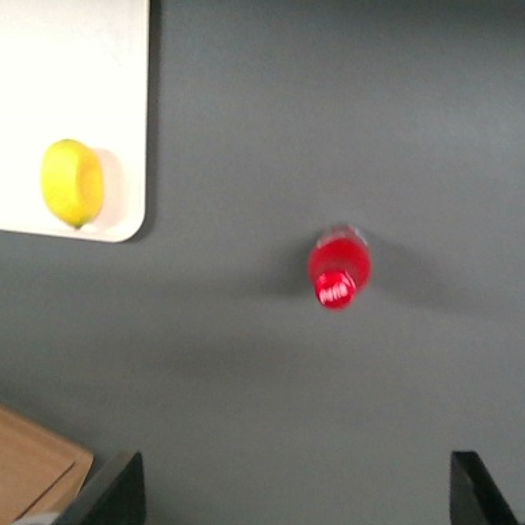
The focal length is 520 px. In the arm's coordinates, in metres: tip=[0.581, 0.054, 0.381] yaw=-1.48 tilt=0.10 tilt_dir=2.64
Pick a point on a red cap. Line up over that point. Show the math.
Red cap: pixel (334, 287)
Where the gripper would land: (327, 297)
Error right in the image ≈ 0.005 m
Error up in the image ≈ 0.008 m
Image right, in the arm's axes = (cos(yaw), sin(yaw)) = (cos(-1.48), sin(-1.48)) = (0.091, -0.996)
Image up, in the arm's axes = (-sin(yaw), cos(yaw)) = (0.996, 0.091)
Move = error right · image right + error up · image up = 0.005 · (0.091, -0.996) + 0.008 · (0.996, 0.091) = (0.008, -0.004) m
New position = tip + move = (0.581, 0.054) + (0.008, -0.004) = (0.589, 0.050) m
Distance to move = √(0.008² + (-0.004)²) = 0.009 m
Lined up before the move (within 0.02 m)? 0.009 < 0.02, so yes
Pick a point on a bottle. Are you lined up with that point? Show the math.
Bottle: pixel (340, 261)
Where the gripper would land: (327, 297)
Error right in the image ≈ 0.008 m
Error up in the image ≈ 0.020 m
Image right, in the arm's axes = (cos(yaw), sin(yaw)) = (cos(-1.48), sin(-1.48)) = (0.091, -0.996)
Image up, in the arm's axes = (-sin(yaw), cos(yaw)) = (0.996, 0.091)
Move = error right · image right + error up · image up = 0.008 · (0.091, -0.996) + 0.020 · (0.996, 0.091) = (0.021, -0.006) m
New position = tip + move = (0.581, 0.054) + (0.021, -0.006) = (0.602, 0.048) m
Distance to move = √(0.021² + (-0.006)²) = 0.022 m
Lined up (within 0.02 m)? 0.022 ≥ 0.02, so no
